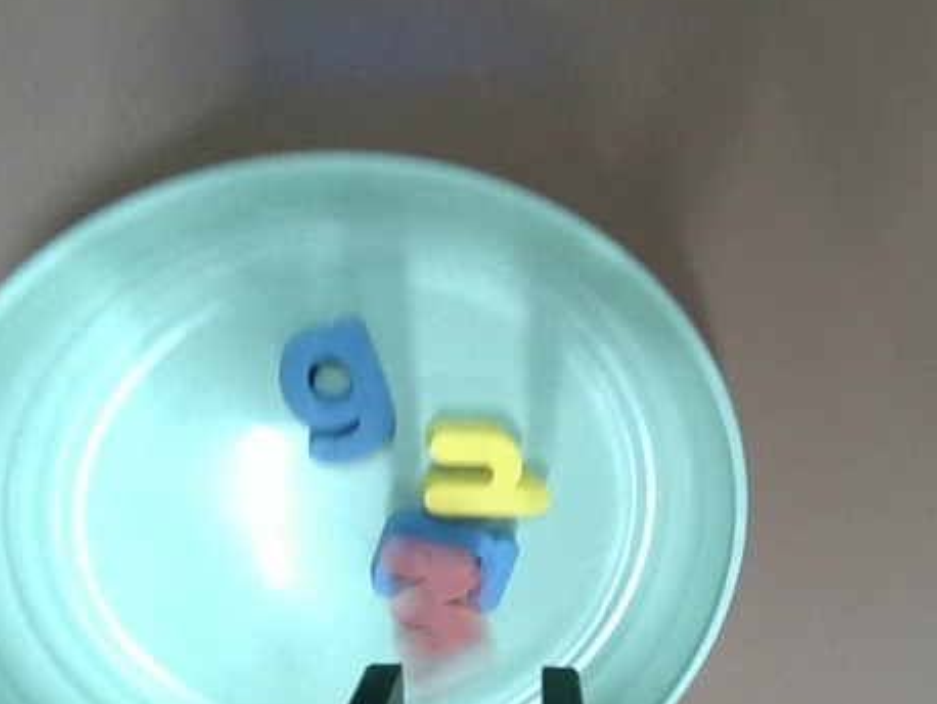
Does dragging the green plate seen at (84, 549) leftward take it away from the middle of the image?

Yes.

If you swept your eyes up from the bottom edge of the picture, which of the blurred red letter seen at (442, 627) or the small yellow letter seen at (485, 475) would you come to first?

The blurred red letter.

